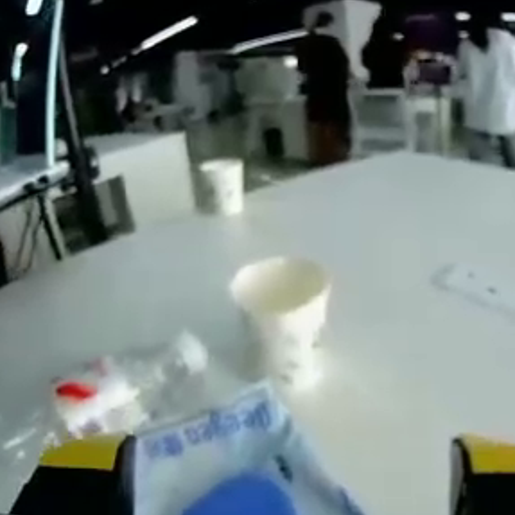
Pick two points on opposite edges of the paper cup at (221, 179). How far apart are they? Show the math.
Physical size: about 8.7 cm
Endpoints: (221, 160), (221, 212)
Apparent size = 212 - 160 = 52 px
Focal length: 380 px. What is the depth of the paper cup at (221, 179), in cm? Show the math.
Depth = focal length * physical size / apparent size = 380 * 8.7 / 52 = 63.6 cm
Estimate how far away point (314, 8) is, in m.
3.700
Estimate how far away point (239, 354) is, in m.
0.313
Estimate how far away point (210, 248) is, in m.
0.513
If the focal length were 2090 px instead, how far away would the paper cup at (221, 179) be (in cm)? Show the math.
Depth = focal length * physical size / apparent size = 2090 * 8.7 / 52 = 349.7 cm
